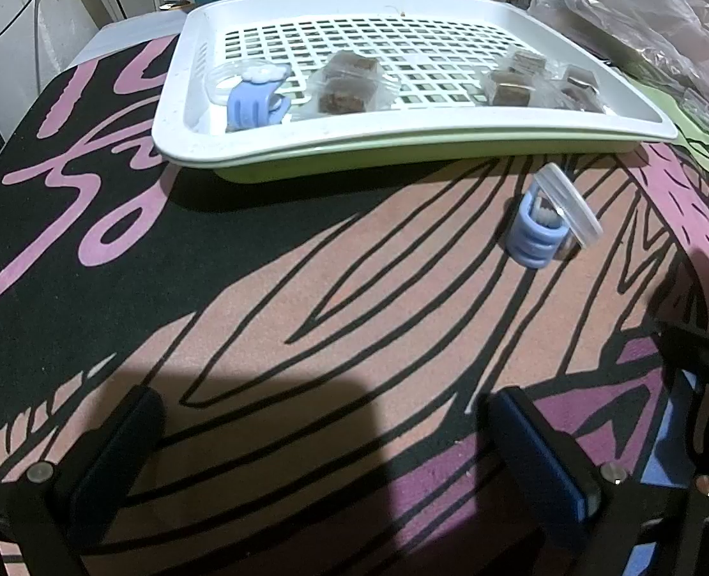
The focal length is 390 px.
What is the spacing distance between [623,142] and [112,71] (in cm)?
38.6

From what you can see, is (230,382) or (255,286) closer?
(230,382)

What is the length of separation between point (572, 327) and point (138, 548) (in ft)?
0.543

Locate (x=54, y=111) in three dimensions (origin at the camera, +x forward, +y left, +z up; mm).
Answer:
(216, 232, 137)

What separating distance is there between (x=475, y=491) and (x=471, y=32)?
0.358m

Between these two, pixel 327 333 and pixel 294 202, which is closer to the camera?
pixel 327 333

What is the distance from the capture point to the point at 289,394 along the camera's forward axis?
0.116 meters

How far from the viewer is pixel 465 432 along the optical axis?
0.112 meters

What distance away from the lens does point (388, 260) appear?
14.8 centimetres

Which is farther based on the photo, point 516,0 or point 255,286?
point 516,0

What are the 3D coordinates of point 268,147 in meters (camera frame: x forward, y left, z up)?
(0.128, 0.029, 0.049)

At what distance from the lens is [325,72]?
0.177 meters

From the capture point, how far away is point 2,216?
0.492 ft

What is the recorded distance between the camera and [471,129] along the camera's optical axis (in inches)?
5.66

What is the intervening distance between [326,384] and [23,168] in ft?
0.762

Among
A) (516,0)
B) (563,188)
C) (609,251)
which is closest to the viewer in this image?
(563,188)

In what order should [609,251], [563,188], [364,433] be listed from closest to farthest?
[364,433], [563,188], [609,251]

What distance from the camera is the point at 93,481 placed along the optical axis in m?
0.064

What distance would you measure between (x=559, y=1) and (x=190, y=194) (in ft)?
1.544

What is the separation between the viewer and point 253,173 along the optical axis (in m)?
0.155

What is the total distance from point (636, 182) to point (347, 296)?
0.204m

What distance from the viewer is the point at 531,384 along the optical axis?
0.397 ft

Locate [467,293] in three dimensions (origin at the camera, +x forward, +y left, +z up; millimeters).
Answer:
(141, -42, -2)
